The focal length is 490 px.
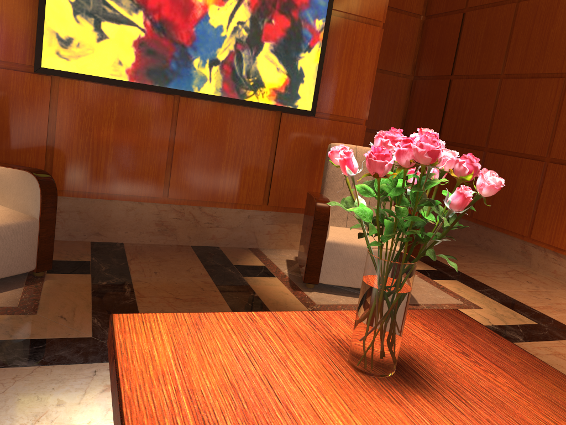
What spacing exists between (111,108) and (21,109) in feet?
1.81

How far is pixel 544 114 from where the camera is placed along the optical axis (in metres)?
4.78

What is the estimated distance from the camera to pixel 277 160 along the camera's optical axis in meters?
3.91

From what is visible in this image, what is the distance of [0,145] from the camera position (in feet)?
10.4

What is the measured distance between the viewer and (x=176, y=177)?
3643 millimetres

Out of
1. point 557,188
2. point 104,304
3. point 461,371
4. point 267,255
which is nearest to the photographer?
point 461,371

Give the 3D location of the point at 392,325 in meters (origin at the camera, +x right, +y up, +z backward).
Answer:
(0.25, -0.31, -1.14)

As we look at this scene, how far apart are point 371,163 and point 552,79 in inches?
180

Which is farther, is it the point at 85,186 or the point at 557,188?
the point at 557,188

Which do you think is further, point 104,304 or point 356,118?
point 356,118

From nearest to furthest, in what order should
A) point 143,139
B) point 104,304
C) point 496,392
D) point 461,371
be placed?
point 496,392 → point 461,371 → point 104,304 → point 143,139

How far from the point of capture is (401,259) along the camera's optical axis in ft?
4.02

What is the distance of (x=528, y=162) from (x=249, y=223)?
294 cm

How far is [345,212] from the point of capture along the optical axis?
3.58 metres

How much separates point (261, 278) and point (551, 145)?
3.22 metres

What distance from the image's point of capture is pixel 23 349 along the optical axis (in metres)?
2.03

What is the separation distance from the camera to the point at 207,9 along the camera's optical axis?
3419 mm

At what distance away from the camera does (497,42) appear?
5413mm

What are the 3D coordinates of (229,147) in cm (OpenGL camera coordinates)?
(-41, 35, -374)

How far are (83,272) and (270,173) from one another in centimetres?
161

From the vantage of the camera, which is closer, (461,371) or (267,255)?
(461,371)

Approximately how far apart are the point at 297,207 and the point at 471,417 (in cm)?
303

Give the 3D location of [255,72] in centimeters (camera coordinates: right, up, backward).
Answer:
(-20, 89, -363)
